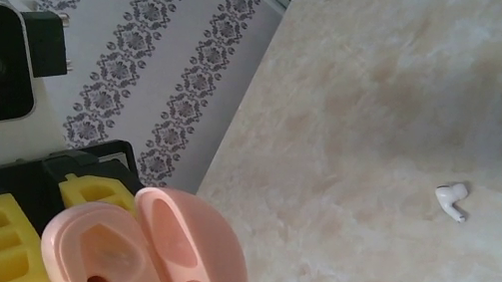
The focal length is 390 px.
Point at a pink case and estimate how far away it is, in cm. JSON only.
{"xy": [127, 275], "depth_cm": 10.1}
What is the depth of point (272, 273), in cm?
44.2
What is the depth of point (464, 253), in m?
0.280
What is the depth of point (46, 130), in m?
0.163
